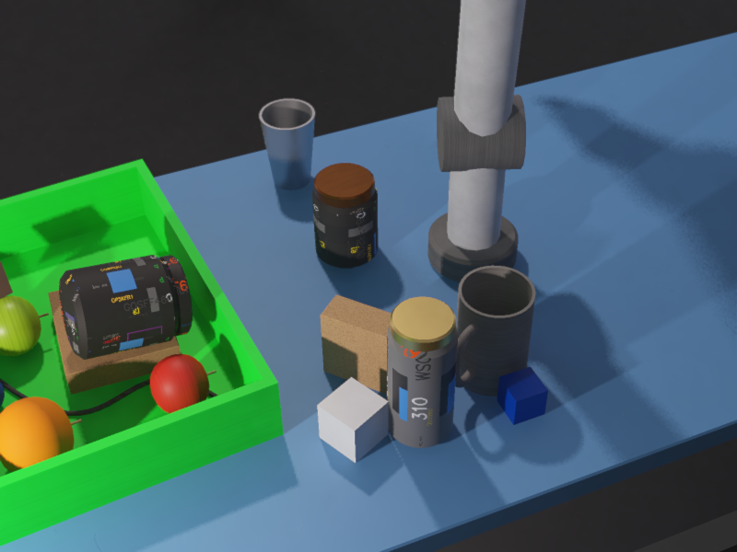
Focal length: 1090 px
[INFO] farther target (the cube at <353, 419>, the cup at <288, 142>): cup
[INFO] farther target (the spot at <17, 193>, the box at <356, 342>): spot at <17, 193>
[INFO] farther target (the spot at <135, 250>, the block at <521, 396>): spot at <135, 250>
[INFO] farther target (the spot at <719, 69>, the spot at <421, 289>): spot at <719, 69>
[INFO] farther target (the spot at <470, 323>, the spot at <158, 209>): spot at <158, 209>
[INFO] depth at the spot at <450, 111> (feet): 3.6
[INFO] measured distance the block at <521, 396> to the cube at <353, 419> (feet): 0.5
